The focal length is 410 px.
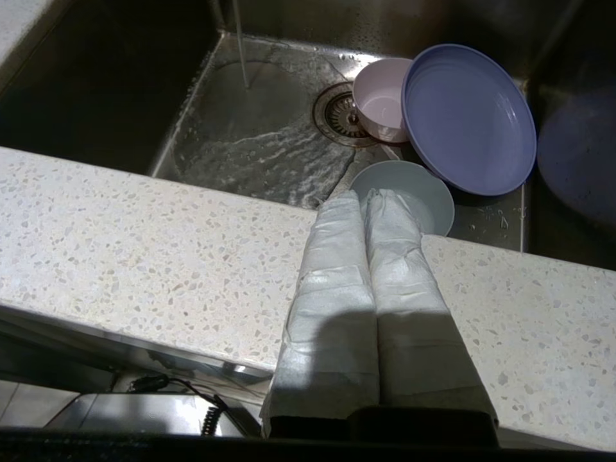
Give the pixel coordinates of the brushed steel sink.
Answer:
(601, 212)

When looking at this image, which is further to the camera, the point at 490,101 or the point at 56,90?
the point at 490,101

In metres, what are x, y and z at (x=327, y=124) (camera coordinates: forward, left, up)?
(0.578, -0.027, 0.148)

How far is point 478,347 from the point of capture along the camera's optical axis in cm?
21.7

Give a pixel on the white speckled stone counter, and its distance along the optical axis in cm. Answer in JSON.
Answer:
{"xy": [100, 256], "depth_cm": 25.1}

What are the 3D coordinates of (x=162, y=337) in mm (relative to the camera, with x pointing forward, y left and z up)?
(227, 79, -58)

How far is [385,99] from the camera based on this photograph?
58.6 cm

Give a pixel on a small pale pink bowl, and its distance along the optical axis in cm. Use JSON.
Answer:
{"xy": [380, 96], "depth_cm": 58.8}

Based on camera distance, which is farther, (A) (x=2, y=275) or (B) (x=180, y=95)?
(B) (x=180, y=95)

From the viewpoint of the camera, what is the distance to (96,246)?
254 mm

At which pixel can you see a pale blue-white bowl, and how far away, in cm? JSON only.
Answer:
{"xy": [421, 192], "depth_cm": 49.2}

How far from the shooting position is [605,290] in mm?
227

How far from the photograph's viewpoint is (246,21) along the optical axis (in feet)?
2.13

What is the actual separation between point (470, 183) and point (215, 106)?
0.37 metres

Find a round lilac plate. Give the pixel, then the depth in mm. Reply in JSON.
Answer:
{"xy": [466, 119], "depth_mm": 509}

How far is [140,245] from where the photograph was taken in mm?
253

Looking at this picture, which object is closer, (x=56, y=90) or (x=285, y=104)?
(x=56, y=90)

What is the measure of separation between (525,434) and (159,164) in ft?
1.66

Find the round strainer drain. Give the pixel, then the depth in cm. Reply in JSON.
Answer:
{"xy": [336, 116], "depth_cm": 58.5}

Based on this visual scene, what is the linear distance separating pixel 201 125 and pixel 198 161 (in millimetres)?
62

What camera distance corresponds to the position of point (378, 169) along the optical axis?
1.614 feet

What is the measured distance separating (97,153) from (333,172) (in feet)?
0.90

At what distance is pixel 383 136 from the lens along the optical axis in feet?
1.78
